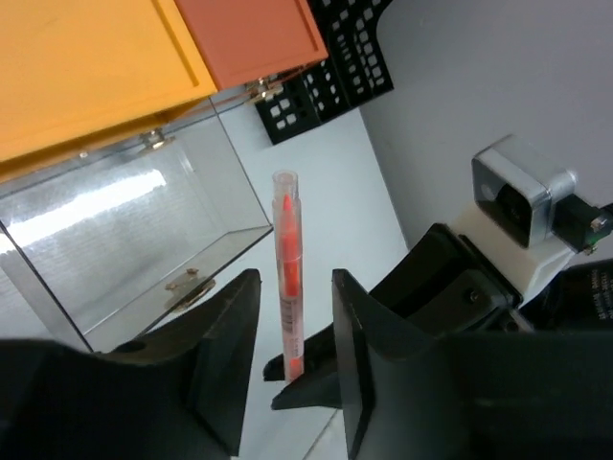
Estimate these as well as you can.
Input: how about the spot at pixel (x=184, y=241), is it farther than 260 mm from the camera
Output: yes
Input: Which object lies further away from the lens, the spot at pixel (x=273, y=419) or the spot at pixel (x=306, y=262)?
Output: spot at pixel (x=306, y=262)
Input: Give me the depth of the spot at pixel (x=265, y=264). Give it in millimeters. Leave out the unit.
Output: 487
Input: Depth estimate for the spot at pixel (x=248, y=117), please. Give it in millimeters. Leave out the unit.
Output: 499
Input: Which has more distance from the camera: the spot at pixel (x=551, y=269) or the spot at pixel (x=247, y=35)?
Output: spot at pixel (x=247, y=35)
